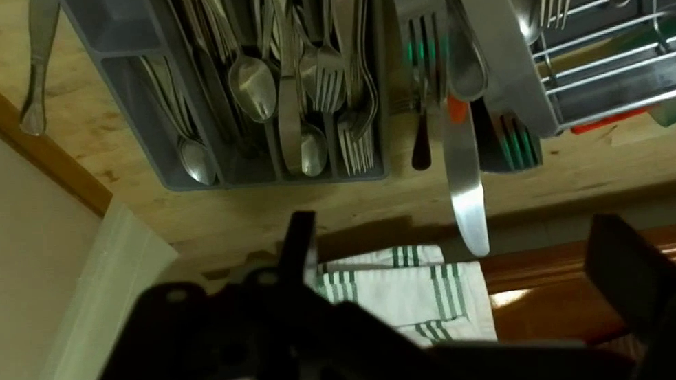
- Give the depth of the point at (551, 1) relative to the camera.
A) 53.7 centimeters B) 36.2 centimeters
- B) 36.2 centimeters
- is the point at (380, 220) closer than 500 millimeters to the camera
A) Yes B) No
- B) No
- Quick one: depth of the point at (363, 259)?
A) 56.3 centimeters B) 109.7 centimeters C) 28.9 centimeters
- A) 56.3 centimeters
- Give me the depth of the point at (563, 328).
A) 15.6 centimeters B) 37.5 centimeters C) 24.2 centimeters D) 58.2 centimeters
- D) 58.2 centimeters
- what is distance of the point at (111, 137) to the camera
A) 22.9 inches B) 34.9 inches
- A) 22.9 inches
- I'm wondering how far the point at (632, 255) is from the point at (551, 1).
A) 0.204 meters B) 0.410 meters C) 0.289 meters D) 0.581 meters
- C) 0.289 meters
